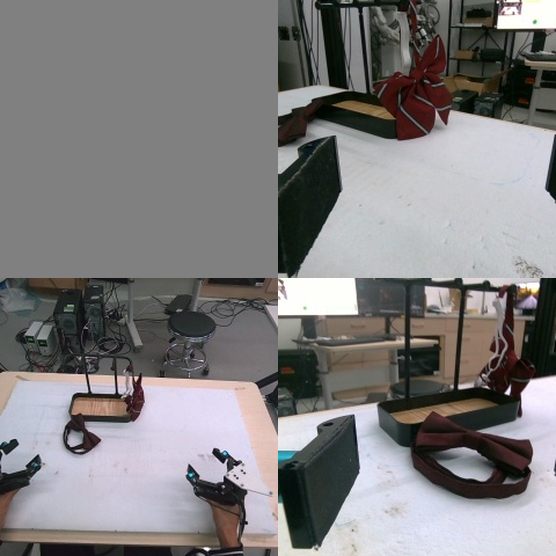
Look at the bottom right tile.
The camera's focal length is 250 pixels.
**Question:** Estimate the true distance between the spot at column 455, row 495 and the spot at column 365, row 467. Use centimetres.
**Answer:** 9.8 centimetres

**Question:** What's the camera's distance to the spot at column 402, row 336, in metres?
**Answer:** 1.831 metres

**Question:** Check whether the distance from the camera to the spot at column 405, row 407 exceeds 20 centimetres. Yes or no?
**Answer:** yes

